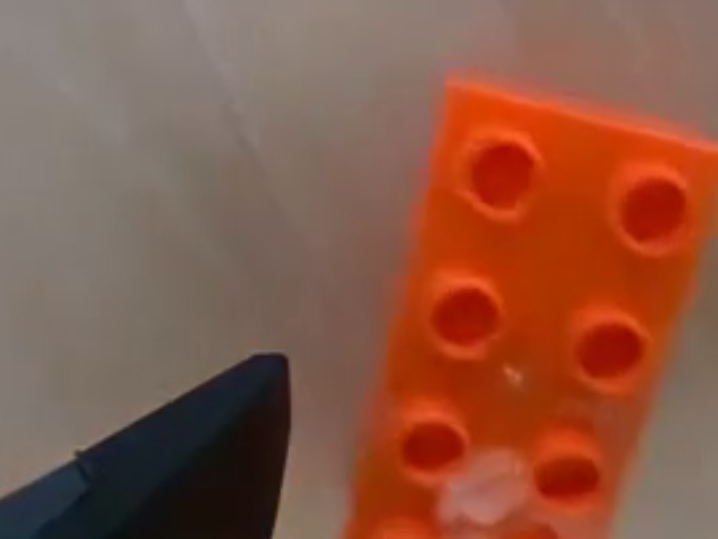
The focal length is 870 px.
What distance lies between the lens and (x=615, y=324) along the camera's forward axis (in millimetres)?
104

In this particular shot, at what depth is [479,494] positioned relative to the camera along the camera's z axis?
113 millimetres

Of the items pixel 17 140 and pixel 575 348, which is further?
pixel 17 140

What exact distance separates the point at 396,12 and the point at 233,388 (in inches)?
2.19

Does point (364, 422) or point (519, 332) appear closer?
point (519, 332)

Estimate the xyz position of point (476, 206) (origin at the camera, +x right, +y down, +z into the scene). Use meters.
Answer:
(0.014, -0.007, 0.102)

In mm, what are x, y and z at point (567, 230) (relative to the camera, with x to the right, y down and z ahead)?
(25, -5, 102)

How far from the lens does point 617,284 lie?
10.3cm

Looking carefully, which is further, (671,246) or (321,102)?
(321,102)

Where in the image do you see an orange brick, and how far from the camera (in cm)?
[543,348], 10.6 cm

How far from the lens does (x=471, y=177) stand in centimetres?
10.1

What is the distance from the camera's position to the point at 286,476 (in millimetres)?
137

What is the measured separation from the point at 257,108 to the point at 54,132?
3.0 cm

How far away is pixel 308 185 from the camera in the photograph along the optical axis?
0.124 metres

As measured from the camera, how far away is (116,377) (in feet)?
0.445

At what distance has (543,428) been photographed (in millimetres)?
109

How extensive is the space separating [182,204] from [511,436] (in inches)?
2.25
